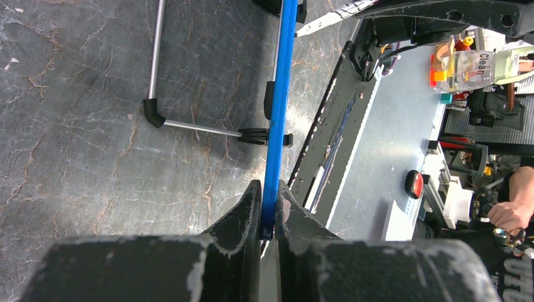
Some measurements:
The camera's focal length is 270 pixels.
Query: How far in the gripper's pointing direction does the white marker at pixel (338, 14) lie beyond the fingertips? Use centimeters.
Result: 14.9 cm
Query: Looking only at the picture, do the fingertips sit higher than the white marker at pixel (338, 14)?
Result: no
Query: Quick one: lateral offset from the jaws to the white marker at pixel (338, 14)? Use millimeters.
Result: 58 mm to the right
